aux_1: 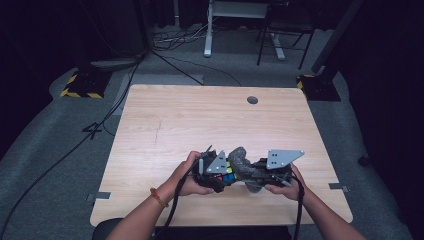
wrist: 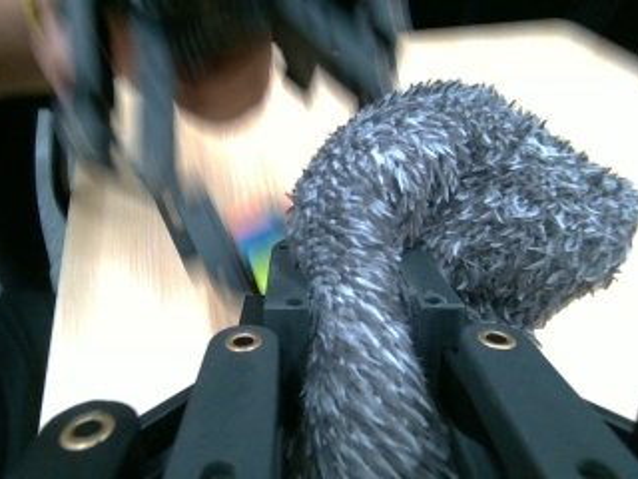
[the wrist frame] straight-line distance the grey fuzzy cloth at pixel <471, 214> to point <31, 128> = 0.413 m.
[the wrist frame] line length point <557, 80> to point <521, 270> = 0.475 m.
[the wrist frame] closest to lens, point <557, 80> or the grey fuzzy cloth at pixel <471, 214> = The grey fuzzy cloth at pixel <471, 214>.
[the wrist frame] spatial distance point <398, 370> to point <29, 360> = 0.310 m.
